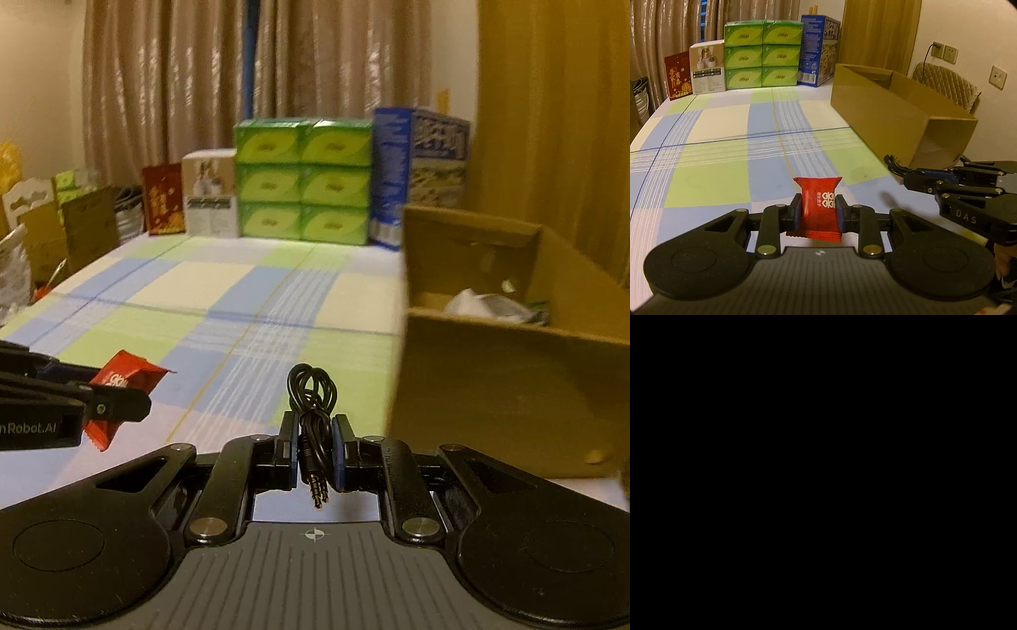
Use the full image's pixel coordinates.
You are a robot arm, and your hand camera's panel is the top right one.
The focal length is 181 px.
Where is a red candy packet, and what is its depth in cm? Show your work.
Pixel: (820, 206)
Edge pixels: (817, 177), (817, 239)
Size in the image = 239 - 177 = 62 px
Actual size: about 5.0 cm
Distance from the camera = focal length * actual size / size in the image = 181 * 5.0 / 62 = 14.6 cm
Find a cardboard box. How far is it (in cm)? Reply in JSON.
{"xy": [896, 116], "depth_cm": 26.1}
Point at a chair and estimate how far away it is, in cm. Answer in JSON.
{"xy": [947, 85], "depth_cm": 64.4}
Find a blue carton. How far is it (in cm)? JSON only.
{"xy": [818, 48], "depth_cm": 53.3}
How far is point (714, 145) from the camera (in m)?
0.304
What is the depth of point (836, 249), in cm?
6.1
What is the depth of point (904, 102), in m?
0.238
